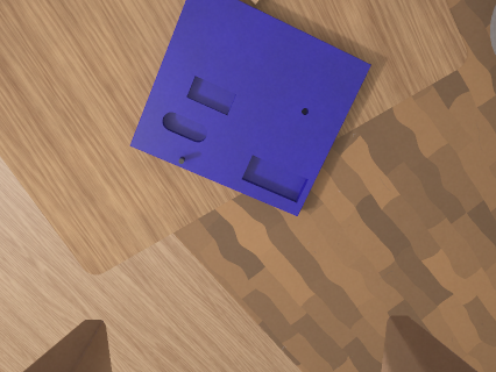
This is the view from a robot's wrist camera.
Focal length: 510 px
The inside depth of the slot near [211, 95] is 0.8 centimeters.
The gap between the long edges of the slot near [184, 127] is 1.6 centimeters.
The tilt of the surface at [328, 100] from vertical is 90°.
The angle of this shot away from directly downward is 13°.
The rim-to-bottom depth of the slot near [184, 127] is 1.0 centimeters.
